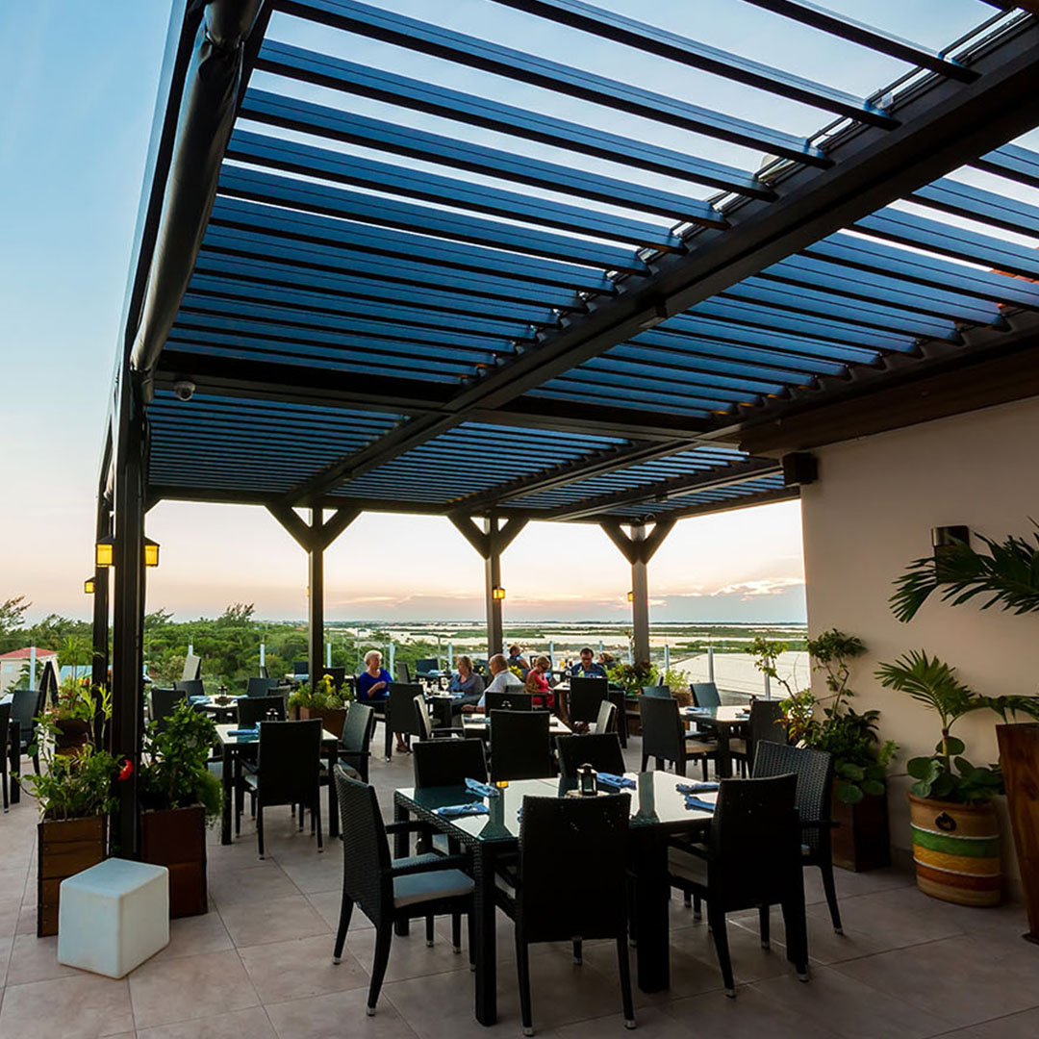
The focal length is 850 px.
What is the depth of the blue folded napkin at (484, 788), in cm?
433.2
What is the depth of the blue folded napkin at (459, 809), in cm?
388.9
